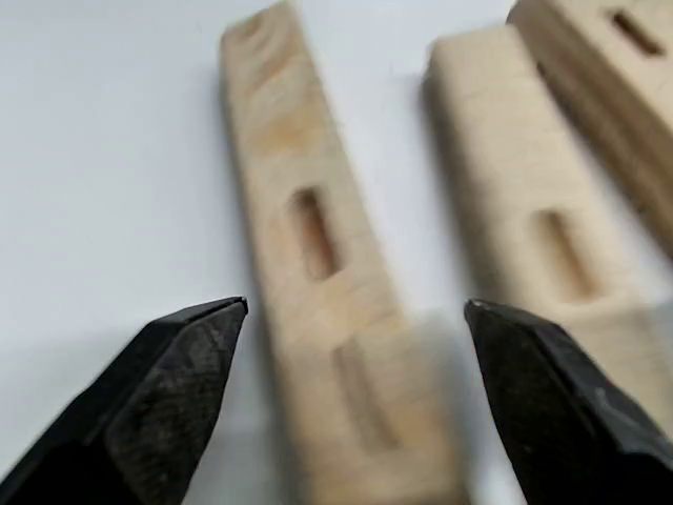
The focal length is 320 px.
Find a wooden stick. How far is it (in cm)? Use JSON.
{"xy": [370, 436], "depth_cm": 7.7}
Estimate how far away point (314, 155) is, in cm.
11.2
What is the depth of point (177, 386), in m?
0.06
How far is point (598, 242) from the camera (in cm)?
10.0
